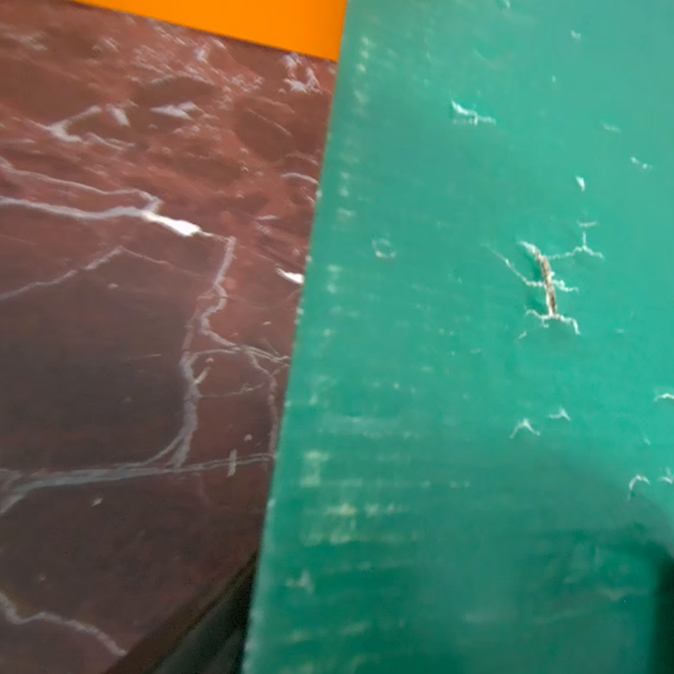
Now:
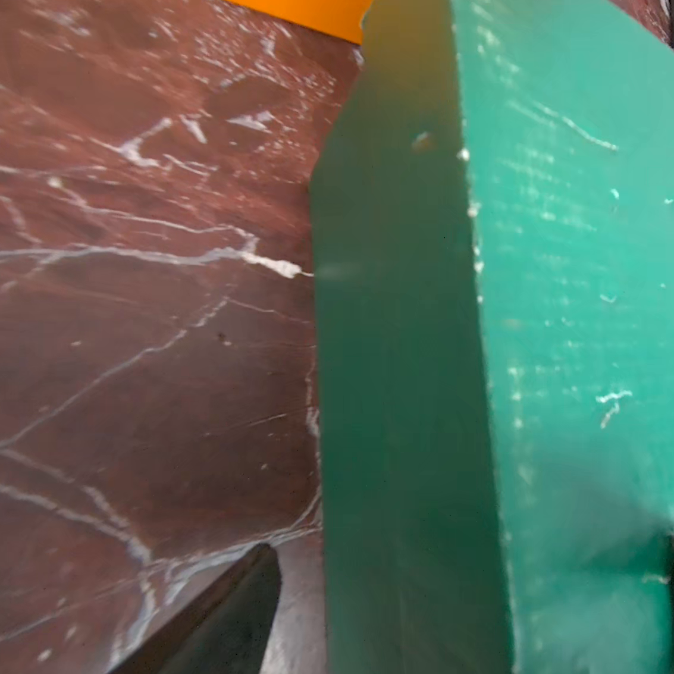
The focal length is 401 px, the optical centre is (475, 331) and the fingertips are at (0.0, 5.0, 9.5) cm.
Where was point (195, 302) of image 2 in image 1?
[89, 248]
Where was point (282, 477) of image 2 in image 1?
[144, 413]
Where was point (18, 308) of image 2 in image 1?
out of view
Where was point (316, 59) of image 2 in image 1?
[246, 63]
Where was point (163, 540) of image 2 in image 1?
[9, 451]
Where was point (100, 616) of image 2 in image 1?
out of view
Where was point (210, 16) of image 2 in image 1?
[151, 34]
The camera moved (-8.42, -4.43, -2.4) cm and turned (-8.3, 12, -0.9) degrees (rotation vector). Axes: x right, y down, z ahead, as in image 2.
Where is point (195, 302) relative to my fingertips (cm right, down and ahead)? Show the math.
In image 1: (89, 248)
Lens distortion: small
Corrected for the turn = (89, 248) rotated by (8.3, -12, 0.9) degrees = (-145, 141)
Parallax in x = -145 - 195 = -340 px
Pixels from centre = -145 - 475 = -620 px
Depth = (focal length × move right - pixels from centre × move ahead) / parallax = (401 × (-8.42) - (-620) × (-2.4)) / (-340) = (-3376.42 - 1488) / (-340) = -4864.42 / (-340) = 14.3 cm
Right of the camera = (x - centre x) × depth / focal length = (195 - 475) × 14.3 / 401 = -10.0 cm
Down from the camera = (y - centre y) × depth / focal length = (302 - 331) × 14.3 / 401 = -1.0 cm
From the fingertips = (right, down, depth) - fingertips = (-10.0, -1.0, 14.3) - (0.0, 5.0, 9.5) = (-10.0, -6.0, 4.8) cm
Would the fingertips close on that exact spot? no
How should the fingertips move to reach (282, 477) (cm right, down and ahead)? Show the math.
In image 1: (144, 413)
Lens distortion: small
Corrected for the turn = (144, 413) rotated by (8.3, -12, 0.9) degrees = (-21, 359)
Parallax in x = -21 - 282 = -303 px
Pixels from centre = -21 - 475 = -496 px
Depth = (focal length × move right - pixels from centre × move ahead) / parallax = (401 × (-8.42) - (-496) × (-2.4)) / (-303) = (-3376.42 - 1190.4) / (-303) = -4566.82 / (-303) = 15.1 cm
Right of the camera ≈ -7.3 cm
Down from the camera ≈ 5.1 cm
From the fingertips = (right, down, depth) - fingertips = (-7.3, 5.1, 15.1) - (0.0, 5.0, 9.5) = (-7.3, 0.1, 5.6) cm
Would the fingertips close on that exact spot? no
